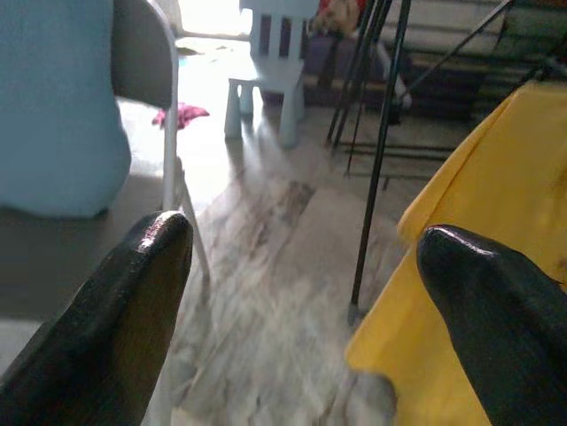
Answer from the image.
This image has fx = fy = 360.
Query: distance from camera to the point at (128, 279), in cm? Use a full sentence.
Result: Along the camera's viewing axis, the point at (128, 279) is 6.6 centimetres out.
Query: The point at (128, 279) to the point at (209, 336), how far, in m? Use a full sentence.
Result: distance from the point at (128, 279) to the point at (209, 336) is roughly 0.893 metres
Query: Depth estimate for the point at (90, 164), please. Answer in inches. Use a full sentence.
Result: The z-distance from the camera to the point at (90, 164) is 22.6 inches.
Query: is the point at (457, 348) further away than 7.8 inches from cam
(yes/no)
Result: no
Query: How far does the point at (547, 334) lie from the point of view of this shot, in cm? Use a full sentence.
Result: From where the picture was taken, the point at (547, 334) is about 5.9 centimetres away.
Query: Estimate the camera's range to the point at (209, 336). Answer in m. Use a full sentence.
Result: Relative to the camera, the point at (209, 336) sits at a depth of 0.892 metres.
